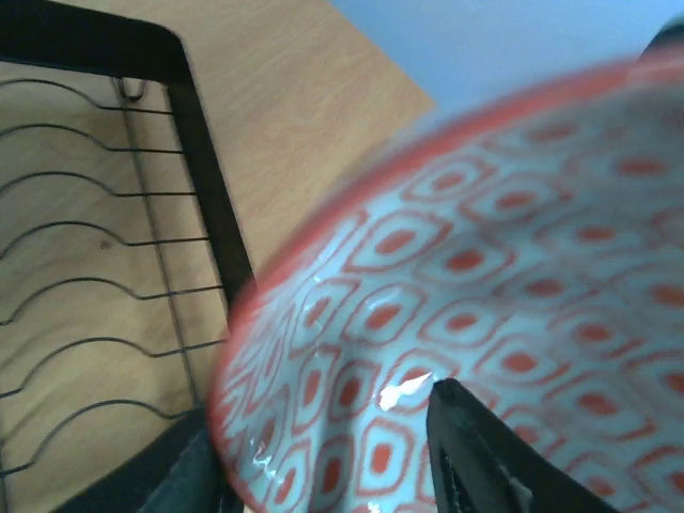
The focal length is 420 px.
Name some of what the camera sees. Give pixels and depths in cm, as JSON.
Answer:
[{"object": "red-patterned bowl", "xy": [513, 246], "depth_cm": 11.8}]

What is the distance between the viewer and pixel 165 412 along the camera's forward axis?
0.823 ft

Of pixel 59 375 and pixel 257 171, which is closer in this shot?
pixel 59 375

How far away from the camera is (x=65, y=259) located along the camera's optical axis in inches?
10.11

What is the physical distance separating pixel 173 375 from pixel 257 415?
7.59 inches

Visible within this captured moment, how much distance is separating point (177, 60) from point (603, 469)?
323mm

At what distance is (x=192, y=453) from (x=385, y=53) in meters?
0.58

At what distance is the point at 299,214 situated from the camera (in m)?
0.37

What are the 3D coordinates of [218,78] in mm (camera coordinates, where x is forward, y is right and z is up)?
(384, -111, 161)

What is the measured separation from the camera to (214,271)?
0.30 metres

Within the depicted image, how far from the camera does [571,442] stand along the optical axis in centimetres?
13.5

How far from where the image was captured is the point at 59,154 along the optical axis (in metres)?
0.28

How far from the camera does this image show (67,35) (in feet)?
0.89

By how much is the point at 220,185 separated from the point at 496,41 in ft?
1.49

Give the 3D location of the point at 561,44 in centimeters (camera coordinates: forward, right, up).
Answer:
(51.1, 27.5, 25.8)

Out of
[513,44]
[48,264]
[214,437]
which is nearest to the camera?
[214,437]

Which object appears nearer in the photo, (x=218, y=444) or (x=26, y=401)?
(x=218, y=444)

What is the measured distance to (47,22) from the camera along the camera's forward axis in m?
0.26
